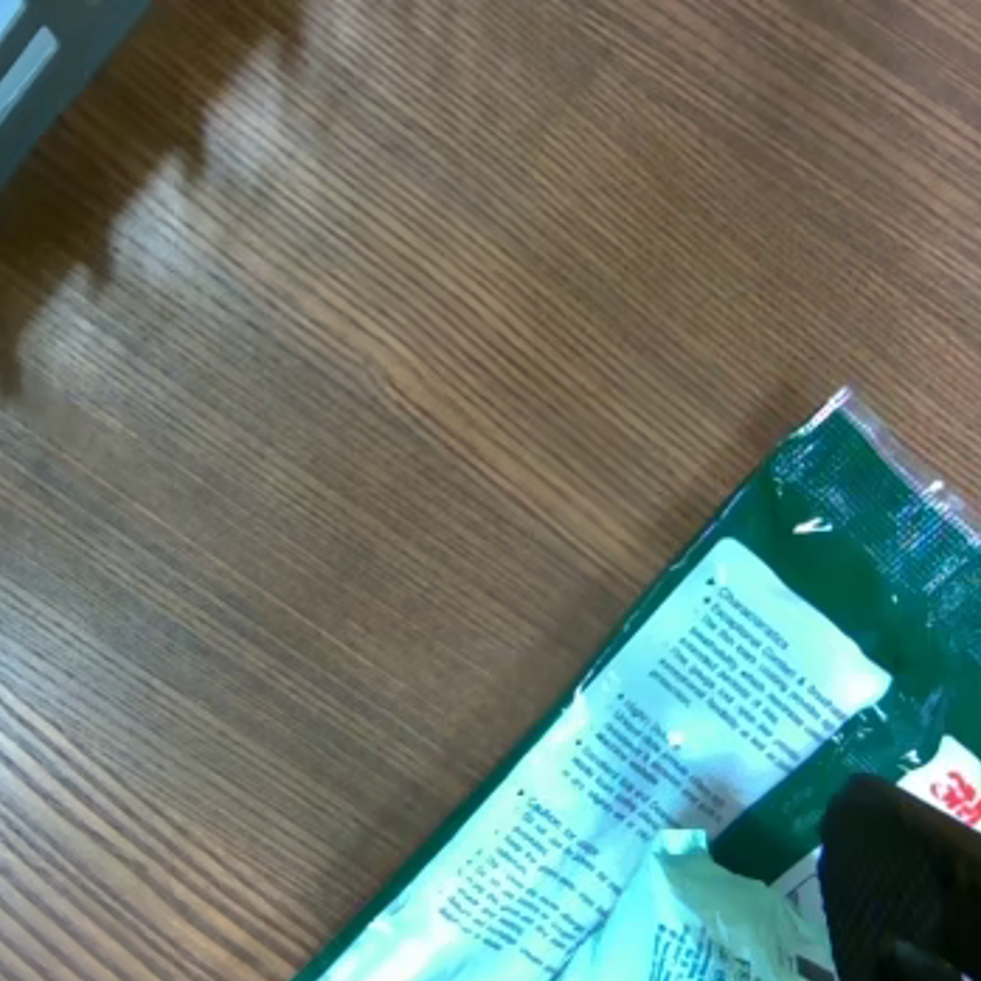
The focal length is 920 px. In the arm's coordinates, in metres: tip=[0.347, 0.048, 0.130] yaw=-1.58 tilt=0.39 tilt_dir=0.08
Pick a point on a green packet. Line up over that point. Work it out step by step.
Green packet: at (850, 642)
Where the gripper would land: (376, 603)
Error right in the picture ≈ 0.115 m
Error up in the picture ≈ -0.006 m
Picture right, in the arm's axes = (cos(yaw), sin(yaw)) = (cos(-1.58), sin(-1.58)) = (-0.009, -1.000)
Picture up, in the arm's axes = (-sin(yaw), cos(yaw)) = (1.000, -0.009)
Move = error right * picture right + error up * picture up = 0.115 * (-0.009, -1.000) + (-0.006) * (1.000, -0.009) = (-0.007, -0.115) m
Target = tip + move = (0.347, 0.048) + (-0.007, -0.115) = (0.340, -0.067) m
Length of the move = sqrt((-0.007)^2 + (-0.115)^2) = 0.115 m
Already lined up (within 0.02 m)? 0.115 >= 0.02, so no
